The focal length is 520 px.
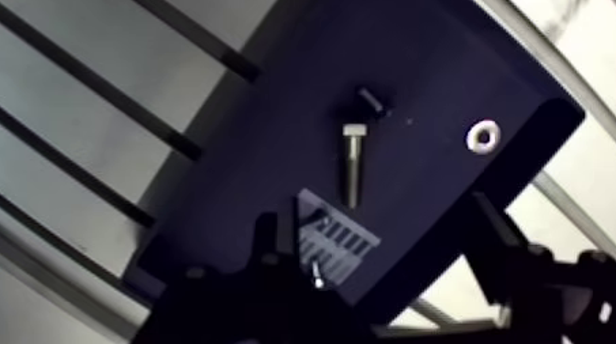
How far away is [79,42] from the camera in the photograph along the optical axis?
0.230 metres

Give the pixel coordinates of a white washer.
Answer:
[480, 135]

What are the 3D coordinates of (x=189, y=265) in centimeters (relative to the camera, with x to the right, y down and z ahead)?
(-6.4, 5.1, 27.4)

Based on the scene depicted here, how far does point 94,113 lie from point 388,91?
14.4 centimetres

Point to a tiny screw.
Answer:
(316, 275)

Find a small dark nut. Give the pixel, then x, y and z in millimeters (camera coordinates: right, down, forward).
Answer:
(370, 104), at (28, -30, 232)

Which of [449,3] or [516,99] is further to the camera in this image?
[516,99]

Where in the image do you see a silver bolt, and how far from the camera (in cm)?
[354, 165], 23.8 cm

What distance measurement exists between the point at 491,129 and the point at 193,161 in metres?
0.148

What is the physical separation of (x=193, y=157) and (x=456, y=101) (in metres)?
0.131

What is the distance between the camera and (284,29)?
229mm

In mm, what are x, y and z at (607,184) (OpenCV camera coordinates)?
(169, 8, 261)

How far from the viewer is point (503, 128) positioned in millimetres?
243

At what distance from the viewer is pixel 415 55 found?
0.228 metres

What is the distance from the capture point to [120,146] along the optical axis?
253mm

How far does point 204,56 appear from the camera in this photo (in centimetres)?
23.5

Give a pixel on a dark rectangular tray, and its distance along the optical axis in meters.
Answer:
(260, 144), 0.245 meters

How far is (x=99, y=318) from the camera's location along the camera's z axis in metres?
0.294

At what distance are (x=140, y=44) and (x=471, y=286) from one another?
22.2cm

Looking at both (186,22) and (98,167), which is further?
(98,167)

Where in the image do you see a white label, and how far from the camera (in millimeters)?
(336, 239), 267 millimeters

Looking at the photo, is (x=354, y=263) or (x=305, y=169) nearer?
(x=305, y=169)

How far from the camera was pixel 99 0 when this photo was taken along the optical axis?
0.223 metres
